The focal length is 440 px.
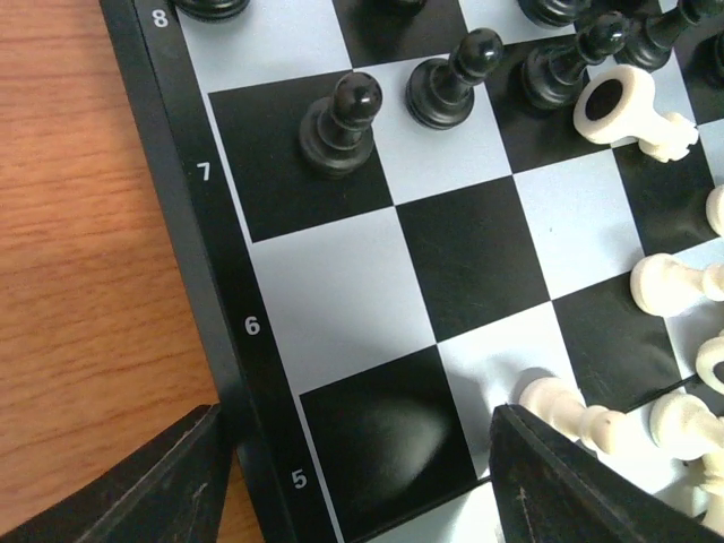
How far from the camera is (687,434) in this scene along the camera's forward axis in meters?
0.10

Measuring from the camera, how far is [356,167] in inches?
3.68

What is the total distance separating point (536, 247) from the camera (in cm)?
10.5

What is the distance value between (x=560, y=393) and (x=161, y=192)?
3.76 inches

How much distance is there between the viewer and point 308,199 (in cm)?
9.1

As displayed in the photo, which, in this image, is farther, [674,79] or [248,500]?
[674,79]

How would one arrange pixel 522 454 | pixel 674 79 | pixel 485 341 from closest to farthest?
1. pixel 522 454
2. pixel 485 341
3. pixel 674 79

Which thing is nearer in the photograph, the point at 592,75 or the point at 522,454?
the point at 522,454

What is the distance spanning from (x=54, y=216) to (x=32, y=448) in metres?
0.05

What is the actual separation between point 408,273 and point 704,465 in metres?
0.09

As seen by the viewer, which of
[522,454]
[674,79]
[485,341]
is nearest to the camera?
[522,454]

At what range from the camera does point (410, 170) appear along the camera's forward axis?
98 millimetres

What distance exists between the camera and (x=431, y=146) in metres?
0.10

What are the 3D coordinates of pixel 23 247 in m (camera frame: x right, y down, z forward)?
(-0.069, -0.005, 0.090)

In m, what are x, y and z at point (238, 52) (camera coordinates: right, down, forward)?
(-0.024, -0.045, 0.089)

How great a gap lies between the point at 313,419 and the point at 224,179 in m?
0.05

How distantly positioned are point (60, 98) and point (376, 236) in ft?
0.24

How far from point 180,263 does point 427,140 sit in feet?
0.19

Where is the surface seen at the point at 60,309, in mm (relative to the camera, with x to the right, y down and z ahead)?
(-62, 7, 91)

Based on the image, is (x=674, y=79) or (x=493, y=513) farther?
(x=674, y=79)

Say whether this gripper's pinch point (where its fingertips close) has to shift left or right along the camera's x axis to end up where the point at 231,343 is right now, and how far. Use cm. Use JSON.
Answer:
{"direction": "left", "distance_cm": 2.5}

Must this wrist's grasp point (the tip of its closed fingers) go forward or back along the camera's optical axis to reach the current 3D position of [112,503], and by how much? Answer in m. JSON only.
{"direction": "back", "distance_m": 0.039}

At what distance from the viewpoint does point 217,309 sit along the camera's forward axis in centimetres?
8.4

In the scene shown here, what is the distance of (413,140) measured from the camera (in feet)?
0.32

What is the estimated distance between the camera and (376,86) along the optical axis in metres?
0.07

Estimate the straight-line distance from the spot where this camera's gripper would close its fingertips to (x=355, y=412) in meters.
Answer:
0.008

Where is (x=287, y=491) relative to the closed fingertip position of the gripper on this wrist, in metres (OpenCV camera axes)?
(-0.014, 0.008, -0.010)
